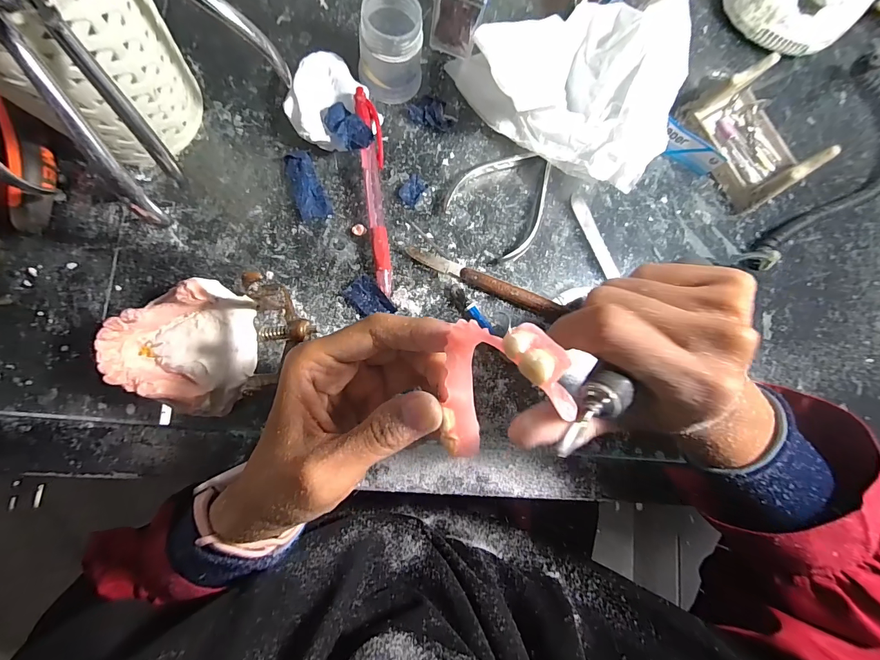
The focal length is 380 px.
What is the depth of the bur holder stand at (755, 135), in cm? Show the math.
Opposite edges: (721, 81), (788, 188)
True size: about 9.8 cm
Apparent size = sqrt((788 - 721)^2 + (188 - 81)^2) = 126 px
Depth = focal length * true size / apparent size = 380 * 9.8 / 126 = 29.6 cm
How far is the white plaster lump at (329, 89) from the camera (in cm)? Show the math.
Opposite edges: (341, 57), (307, 141)
True size: about 6.1 cm
Apparent size = sqrt((341 - 307)^2 + (141 - 57)^2) = 91 px
Depth = focal length * true size / apparent size = 380 * 6.1 / 91 = 25.5 cm
